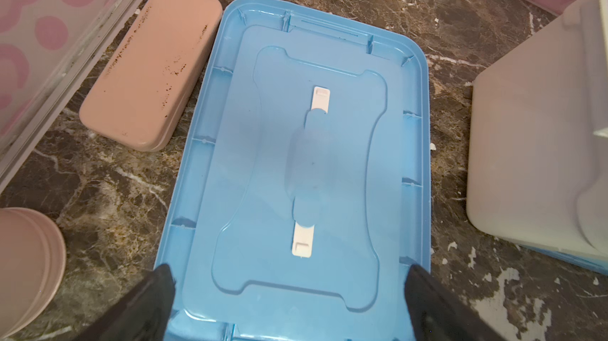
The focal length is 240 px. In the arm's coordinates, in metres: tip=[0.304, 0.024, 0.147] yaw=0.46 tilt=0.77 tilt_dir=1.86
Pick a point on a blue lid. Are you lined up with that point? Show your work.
Blue lid: at (268, 187)
Where the gripper would land if lowered straight down: (261, 244)
Error right in the image ≈ 0.007 m
Error up in the image ≈ 0.049 m
Image right, in the arm's axes = (cos(yaw), sin(yaw)) = (cos(0.46), sin(0.46)) = (0.896, 0.444)
Image up, in the arm's axes = (-sin(yaw), cos(yaw)) = (-0.444, 0.896)
Move = error right × image right + error up × image up = 0.007 × (0.896, 0.444) + 0.049 × (-0.444, 0.896) = (-0.015, 0.047) m
Target = tip + move = (0.304, 0.024) + (-0.015, 0.047) = (0.289, 0.071) m
Length of the move = √((-0.015)² + 0.047²) = 0.049 m
Lined up (within 0.02 m)? 0.049 ≥ 0.02, so no
